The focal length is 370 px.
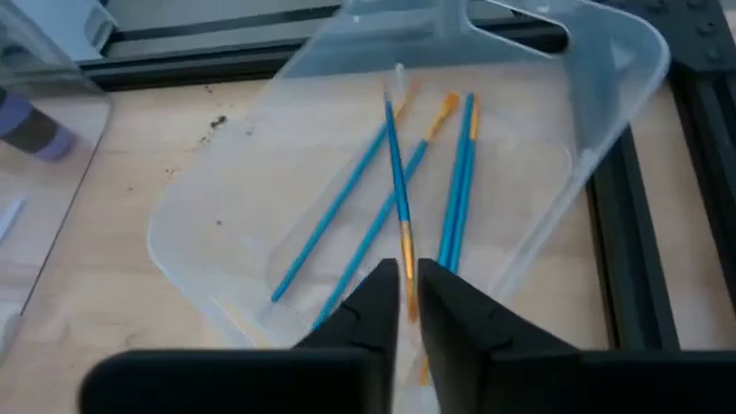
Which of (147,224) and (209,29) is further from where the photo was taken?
(209,29)

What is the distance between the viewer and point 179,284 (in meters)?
0.23

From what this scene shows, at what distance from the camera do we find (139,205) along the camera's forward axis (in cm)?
27.2

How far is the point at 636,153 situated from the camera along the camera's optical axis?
0.19m

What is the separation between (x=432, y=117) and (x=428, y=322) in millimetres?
178

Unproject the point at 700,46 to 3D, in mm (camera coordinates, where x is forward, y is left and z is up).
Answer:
(202, -181, 89)

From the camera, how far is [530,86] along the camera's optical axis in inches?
9.30

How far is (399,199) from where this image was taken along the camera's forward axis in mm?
224

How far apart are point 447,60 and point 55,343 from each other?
0.32 meters

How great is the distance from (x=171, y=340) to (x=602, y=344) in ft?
0.77

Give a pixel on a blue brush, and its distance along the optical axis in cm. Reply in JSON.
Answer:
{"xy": [399, 189], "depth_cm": 22.7}

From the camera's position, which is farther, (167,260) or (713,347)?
(167,260)

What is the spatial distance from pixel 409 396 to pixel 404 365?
0.047 feet

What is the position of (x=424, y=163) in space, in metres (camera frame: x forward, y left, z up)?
(0.232, -0.034, 0.028)

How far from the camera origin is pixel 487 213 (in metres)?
0.21

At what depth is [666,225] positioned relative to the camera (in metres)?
0.19

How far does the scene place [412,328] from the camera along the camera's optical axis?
194mm

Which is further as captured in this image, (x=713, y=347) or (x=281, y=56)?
(x=281, y=56)
